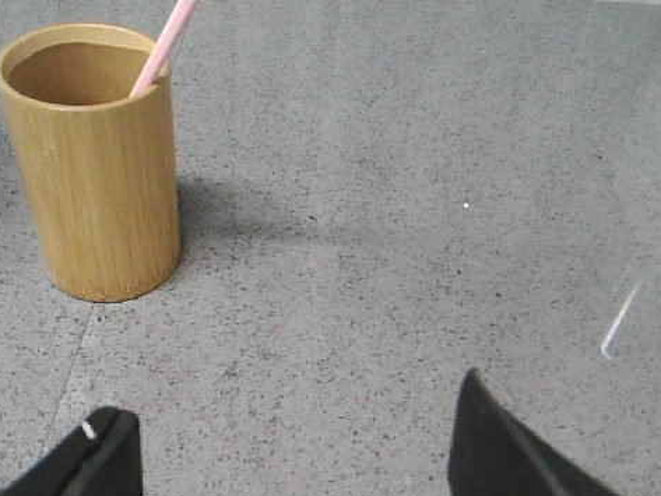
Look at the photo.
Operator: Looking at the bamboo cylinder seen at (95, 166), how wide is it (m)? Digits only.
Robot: 0.077
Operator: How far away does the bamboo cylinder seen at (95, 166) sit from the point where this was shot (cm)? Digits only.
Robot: 32.7
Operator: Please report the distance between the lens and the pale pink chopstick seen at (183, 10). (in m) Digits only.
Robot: 0.291
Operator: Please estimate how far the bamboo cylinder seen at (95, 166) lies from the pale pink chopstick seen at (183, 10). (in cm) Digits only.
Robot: 8.5
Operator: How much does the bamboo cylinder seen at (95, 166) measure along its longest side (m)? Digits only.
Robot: 0.150
